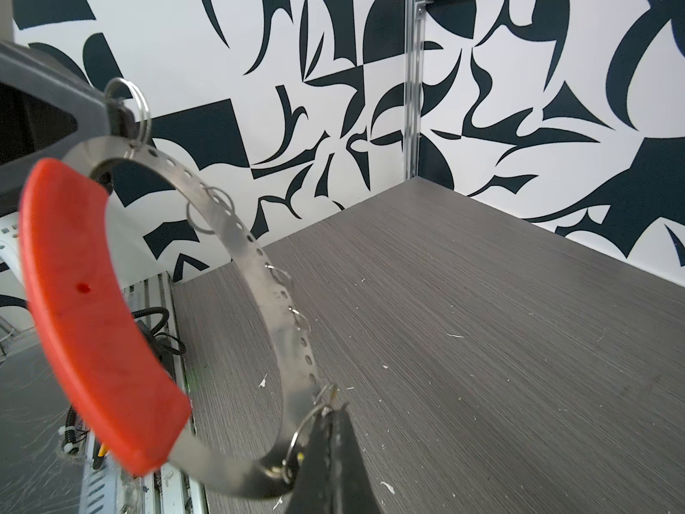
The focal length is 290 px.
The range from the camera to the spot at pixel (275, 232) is 77.1 cm.
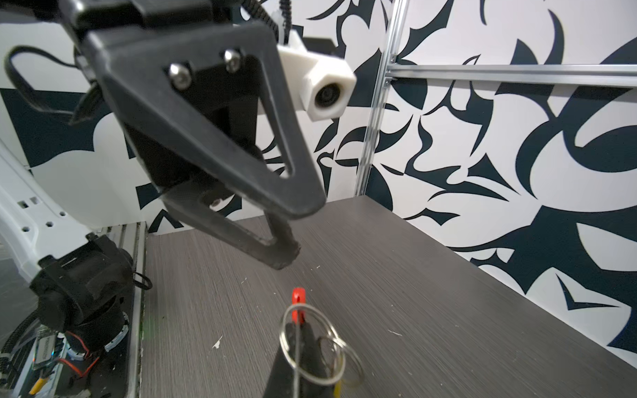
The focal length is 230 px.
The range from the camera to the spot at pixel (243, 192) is 7.9 cm.
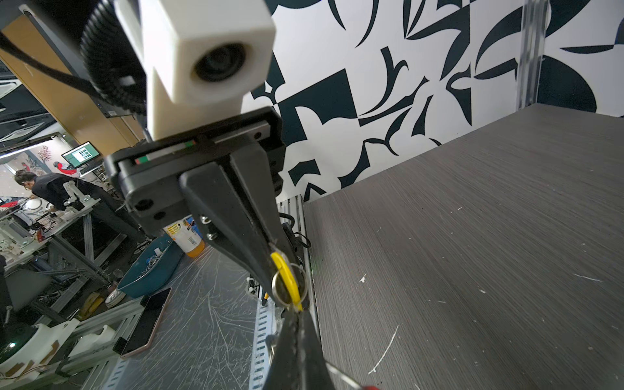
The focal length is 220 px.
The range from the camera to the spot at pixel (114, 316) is 64.5 cm.
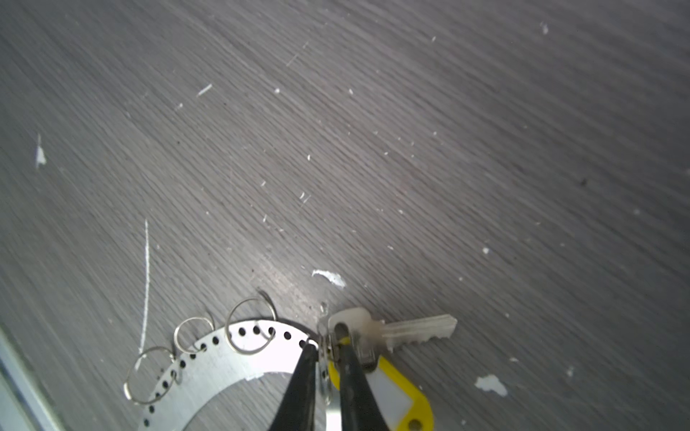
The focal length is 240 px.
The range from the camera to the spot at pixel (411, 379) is 10.3 cm.
